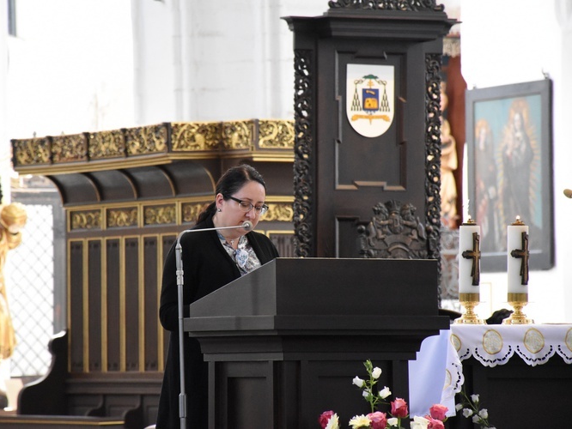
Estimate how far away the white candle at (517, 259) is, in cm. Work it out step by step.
Opposite edges: (517, 216), (517, 293)
Physical size ~ 36.0 cm
Apparent size = 293 - 216 = 77 px
Focal length ~ 2510 px
Distance from the camera = focal length * physical size / apparent size = 2510 * 36.0 / 77 = 1173.5 cm
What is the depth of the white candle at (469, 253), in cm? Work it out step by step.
Opposite edges: (469, 222), (469, 293)
Physical size ~ 33.3 cm
Apparent size = 293 - 222 = 71 px
Distance from the camera = focal length * physical size / apparent size = 2510 * 33.3 / 71 = 1177.2 cm
